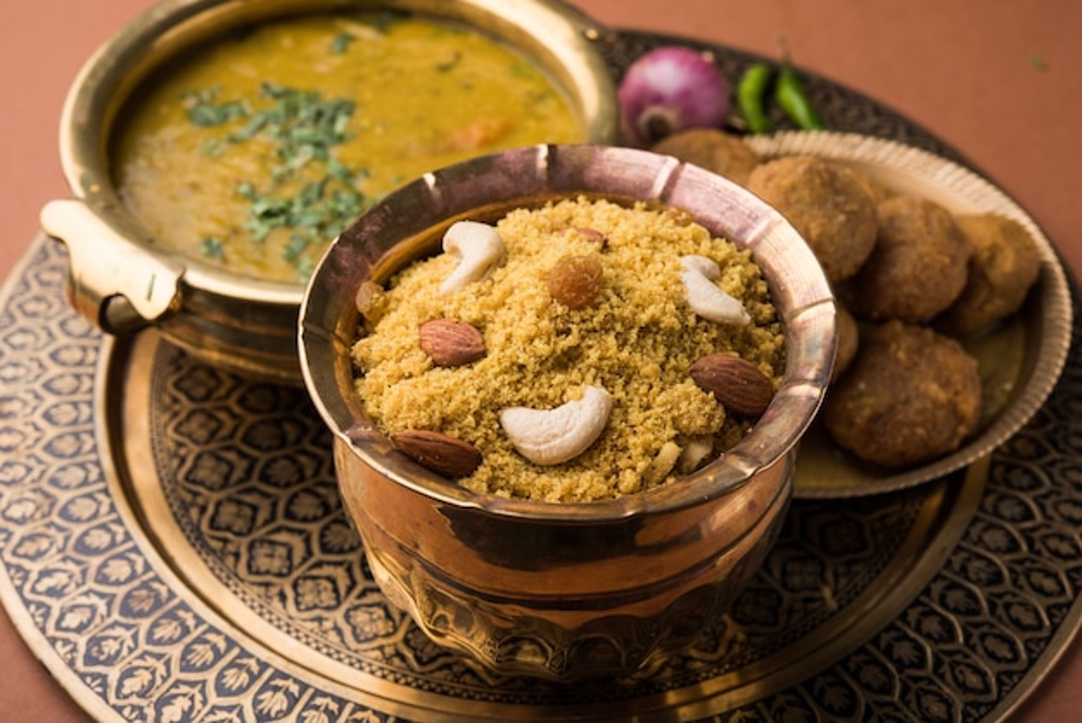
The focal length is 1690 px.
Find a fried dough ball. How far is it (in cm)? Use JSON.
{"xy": [904, 396], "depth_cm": 48.4}
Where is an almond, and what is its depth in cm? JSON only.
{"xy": [438, 452], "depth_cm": 37.7}
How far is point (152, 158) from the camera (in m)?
0.537
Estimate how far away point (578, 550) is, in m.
0.375
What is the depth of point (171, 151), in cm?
54.0
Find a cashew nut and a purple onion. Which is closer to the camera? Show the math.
Cashew nut: at (557, 428), depth ≈ 38.1 cm
Purple onion: at (671, 95), depth ≈ 58.2 cm
Comparison: 38.1 < 58.2
Closer: cashew nut
